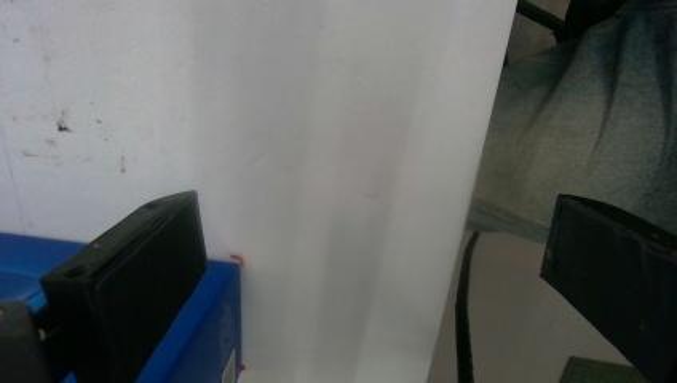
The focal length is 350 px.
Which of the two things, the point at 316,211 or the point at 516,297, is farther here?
the point at 516,297

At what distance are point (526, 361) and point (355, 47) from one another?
46.16 inches

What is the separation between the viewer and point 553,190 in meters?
0.292

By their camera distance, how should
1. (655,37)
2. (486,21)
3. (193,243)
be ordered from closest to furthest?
(193,243), (486,21), (655,37)

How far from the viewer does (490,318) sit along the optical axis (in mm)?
994

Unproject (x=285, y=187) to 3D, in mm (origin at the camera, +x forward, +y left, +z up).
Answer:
(215, 33, 3)

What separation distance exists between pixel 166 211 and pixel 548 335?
1207mm

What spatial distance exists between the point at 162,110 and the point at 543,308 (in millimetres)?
1102

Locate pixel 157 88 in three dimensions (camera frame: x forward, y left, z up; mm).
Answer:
(201, 106, 60)

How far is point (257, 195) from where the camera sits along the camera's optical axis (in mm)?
218

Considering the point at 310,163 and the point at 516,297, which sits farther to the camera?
the point at 516,297

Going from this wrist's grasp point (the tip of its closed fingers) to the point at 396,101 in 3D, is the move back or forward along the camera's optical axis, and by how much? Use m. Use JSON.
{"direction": "forward", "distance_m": 0.082}

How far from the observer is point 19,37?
0.647ft

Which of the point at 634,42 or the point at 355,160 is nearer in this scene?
the point at 355,160

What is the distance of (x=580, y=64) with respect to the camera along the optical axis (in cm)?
30.3

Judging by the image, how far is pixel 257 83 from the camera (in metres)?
0.197

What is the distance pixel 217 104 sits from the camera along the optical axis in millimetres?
202

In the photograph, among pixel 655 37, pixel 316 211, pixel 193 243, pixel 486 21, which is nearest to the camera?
pixel 193 243

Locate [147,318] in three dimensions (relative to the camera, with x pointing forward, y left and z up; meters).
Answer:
(0.071, 0.039, -0.026)

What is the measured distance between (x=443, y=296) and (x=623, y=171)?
0.623 feet

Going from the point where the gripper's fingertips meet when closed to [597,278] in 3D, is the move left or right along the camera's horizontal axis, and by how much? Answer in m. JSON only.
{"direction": "right", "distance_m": 0.048}

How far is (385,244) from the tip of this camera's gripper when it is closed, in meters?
0.114

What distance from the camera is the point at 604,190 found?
0.939ft

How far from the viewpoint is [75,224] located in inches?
9.15

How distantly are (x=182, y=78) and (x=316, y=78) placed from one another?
0.255 ft

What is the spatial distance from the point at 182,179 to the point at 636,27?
1.254 ft

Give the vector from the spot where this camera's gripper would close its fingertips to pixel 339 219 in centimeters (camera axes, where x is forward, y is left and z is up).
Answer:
(10.6, 0.9, -1.0)
